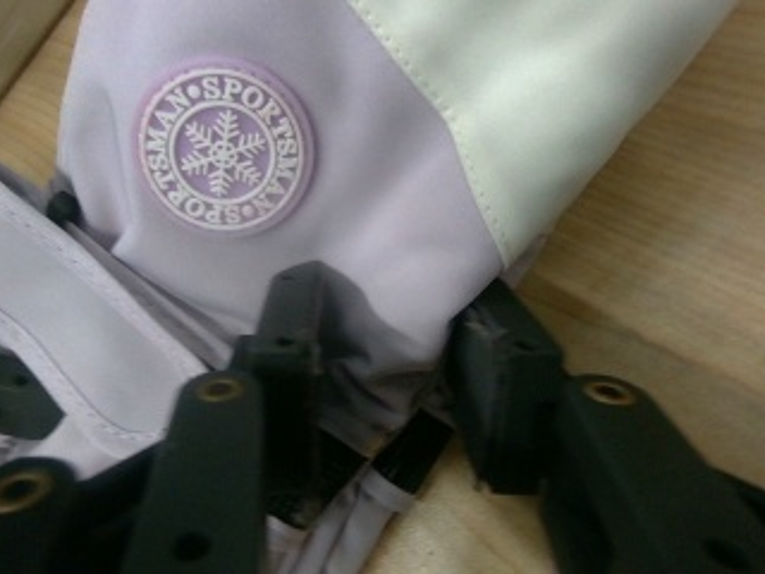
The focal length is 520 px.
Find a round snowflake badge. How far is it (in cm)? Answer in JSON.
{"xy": [225, 135], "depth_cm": 9.4}
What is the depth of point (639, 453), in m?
0.057
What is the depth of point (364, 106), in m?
0.095
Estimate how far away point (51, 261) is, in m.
0.121
